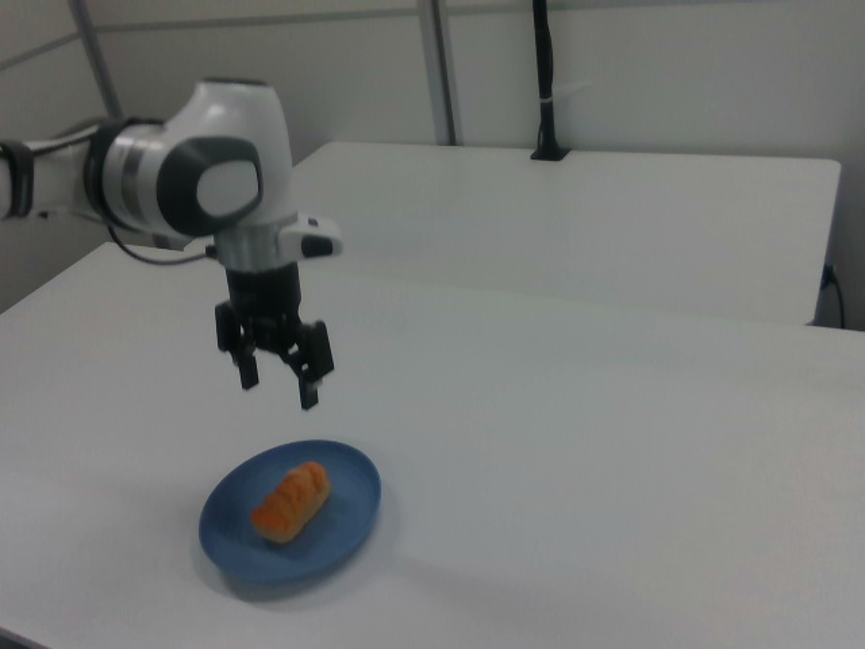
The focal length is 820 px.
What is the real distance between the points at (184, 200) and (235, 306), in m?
0.174
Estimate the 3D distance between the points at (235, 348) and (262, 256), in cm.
15.4
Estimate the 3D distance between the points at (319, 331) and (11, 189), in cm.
31.8
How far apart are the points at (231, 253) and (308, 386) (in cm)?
16.8
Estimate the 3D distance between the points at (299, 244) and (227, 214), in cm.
10.6
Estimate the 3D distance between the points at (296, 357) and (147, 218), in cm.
22.9
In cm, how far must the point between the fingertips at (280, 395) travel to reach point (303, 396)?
5.2
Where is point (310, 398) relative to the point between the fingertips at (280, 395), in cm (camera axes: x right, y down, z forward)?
4.0, 0.0, -3.9
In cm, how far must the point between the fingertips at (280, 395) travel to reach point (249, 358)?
5.6
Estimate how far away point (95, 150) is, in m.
0.749
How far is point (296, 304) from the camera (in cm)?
87.7
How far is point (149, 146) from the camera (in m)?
0.721
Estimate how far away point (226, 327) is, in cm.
92.7
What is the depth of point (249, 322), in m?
0.900
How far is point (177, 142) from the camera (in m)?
0.716
